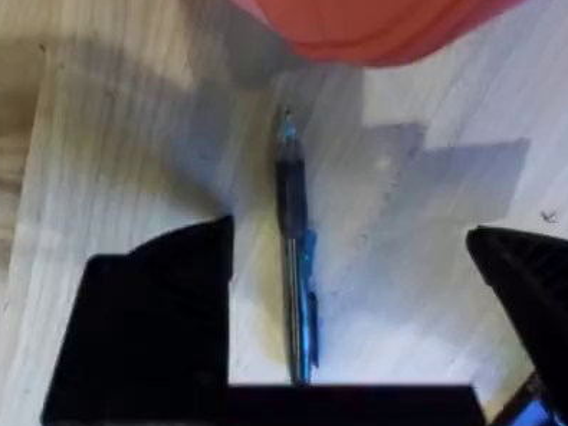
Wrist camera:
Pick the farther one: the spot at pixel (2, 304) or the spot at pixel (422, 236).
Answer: the spot at pixel (422, 236)
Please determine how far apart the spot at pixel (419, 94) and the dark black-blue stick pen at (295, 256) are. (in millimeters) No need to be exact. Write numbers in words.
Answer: seventy-eight millimetres
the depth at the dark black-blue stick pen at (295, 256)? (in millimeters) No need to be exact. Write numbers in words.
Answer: two hundred fifteen millimetres
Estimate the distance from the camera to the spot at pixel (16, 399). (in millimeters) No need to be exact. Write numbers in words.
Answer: two hundred thirty millimetres
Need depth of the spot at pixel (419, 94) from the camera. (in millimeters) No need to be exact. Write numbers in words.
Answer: one hundred ninety-nine millimetres
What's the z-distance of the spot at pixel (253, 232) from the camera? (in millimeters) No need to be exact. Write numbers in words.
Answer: two hundred thirteen millimetres
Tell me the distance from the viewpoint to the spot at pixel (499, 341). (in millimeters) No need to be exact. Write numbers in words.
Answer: two hundred ninety-four millimetres
